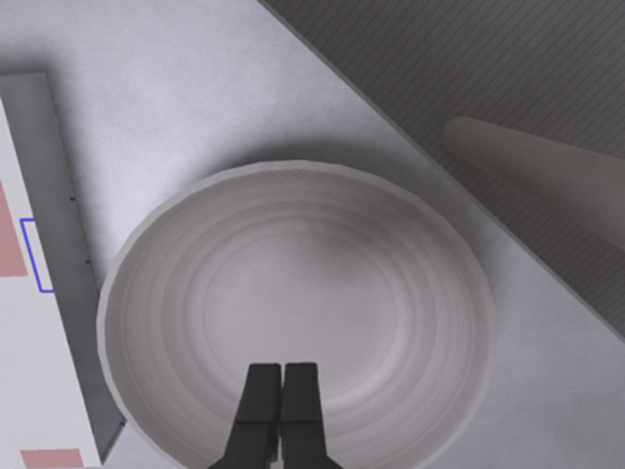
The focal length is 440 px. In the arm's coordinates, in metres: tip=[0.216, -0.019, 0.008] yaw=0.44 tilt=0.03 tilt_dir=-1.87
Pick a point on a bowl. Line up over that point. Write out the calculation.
Bowl: pixel (298, 299)
Where the gripper would land: (293, 295)
Error right in the picture ≈ 0.001 m
Error up in the picture ≈ -0.002 m
Picture right, in the arm's axes = (cos(yaw), sin(yaw)) = (cos(0.44), sin(0.44)) = (0.905, 0.426)
Picture up, in the arm's axes = (-sin(yaw), cos(yaw)) = (-0.426, 0.905)
Move = error right · picture right + error up · picture up = 0.001 · (0.905, 0.426) + (-0.002) · (-0.426, 0.905) = (0.002, -0.001) m
New position = tip + move = (0.216, -0.019) + (0.002, -0.001) = (0.218, -0.020) m
Length of the move = √(0.002² + (-0.001)²) = 0.002 m
Lined up already (within 0.02 m)? 0.002 < 0.02, so yes
